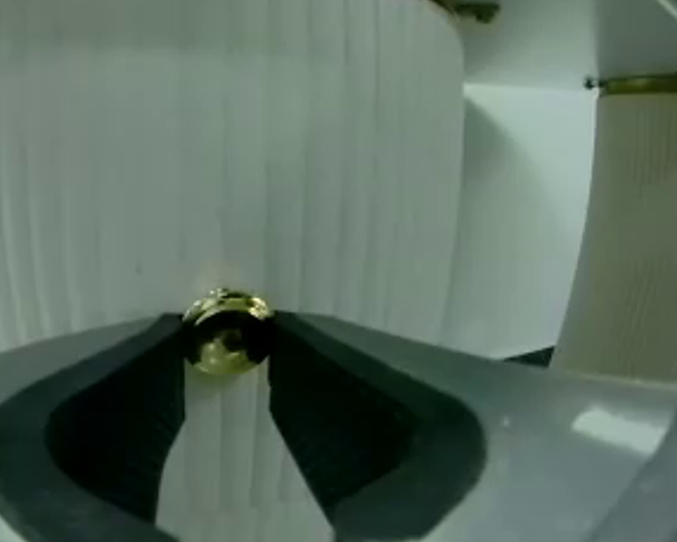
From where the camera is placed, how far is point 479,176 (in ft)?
2.424

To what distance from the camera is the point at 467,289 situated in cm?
86.0

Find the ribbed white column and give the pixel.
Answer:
[190, 133]

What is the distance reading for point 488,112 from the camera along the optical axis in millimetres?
681

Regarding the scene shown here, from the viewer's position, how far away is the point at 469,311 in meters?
0.888

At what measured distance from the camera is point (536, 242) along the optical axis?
0.873 meters
